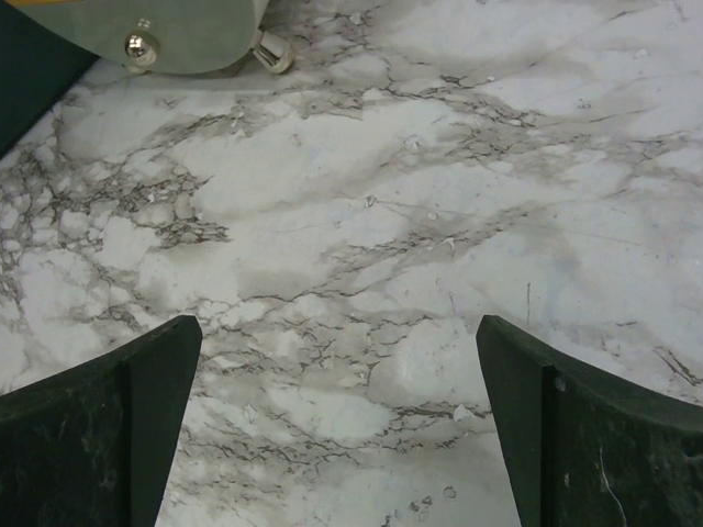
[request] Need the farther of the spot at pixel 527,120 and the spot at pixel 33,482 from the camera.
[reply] the spot at pixel 527,120
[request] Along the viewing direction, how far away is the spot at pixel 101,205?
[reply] 39.2 cm
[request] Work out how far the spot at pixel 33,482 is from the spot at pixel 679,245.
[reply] 25.4 cm
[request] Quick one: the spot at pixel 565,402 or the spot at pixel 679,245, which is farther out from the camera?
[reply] the spot at pixel 679,245
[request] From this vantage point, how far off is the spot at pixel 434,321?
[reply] 25.4 cm
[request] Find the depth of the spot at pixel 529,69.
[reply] 28.0 cm
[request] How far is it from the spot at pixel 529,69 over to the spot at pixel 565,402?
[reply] 24.7 cm
